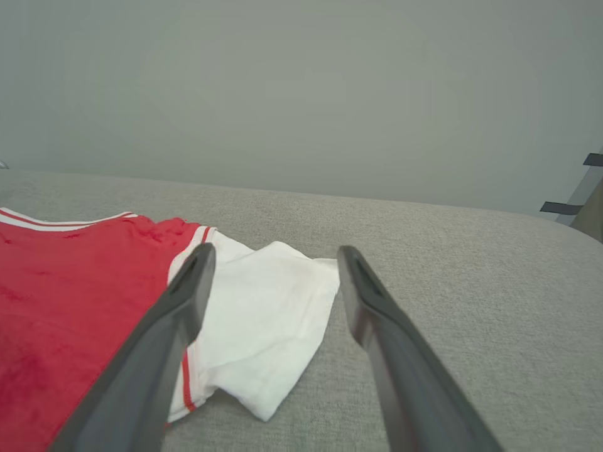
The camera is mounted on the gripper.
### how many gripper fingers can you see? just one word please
two

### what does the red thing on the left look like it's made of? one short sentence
it looks like it's made of soft fabric.

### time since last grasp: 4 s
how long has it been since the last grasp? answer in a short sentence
it's been 4 seconds since the last grasp.

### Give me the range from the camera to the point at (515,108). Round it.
48 cm

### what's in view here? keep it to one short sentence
a red and white piece of clothing or cloth on a grey surface, a plain wall behind it, the gripper's fingers, and part of something dark at the right edge.

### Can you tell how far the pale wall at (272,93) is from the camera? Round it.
50 cm

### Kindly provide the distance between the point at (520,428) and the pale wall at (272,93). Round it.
48 cm

